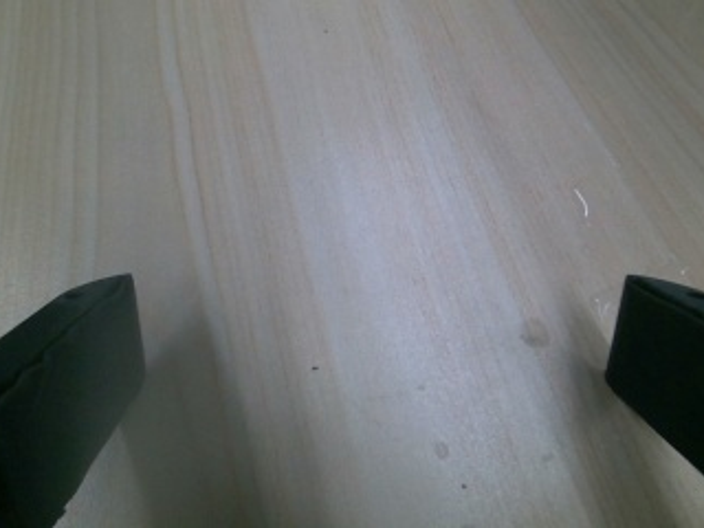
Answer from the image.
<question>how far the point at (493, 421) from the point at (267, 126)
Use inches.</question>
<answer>~3.5 inches</answer>
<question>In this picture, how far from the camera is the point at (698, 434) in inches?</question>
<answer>~2.7 inches</answer>
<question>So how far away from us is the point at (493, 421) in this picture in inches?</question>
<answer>~3.7 inches</answer>
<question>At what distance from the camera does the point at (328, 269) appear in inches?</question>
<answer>~4.2 inches</answer>
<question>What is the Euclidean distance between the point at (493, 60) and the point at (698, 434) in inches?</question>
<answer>~4.3 inches</answer>
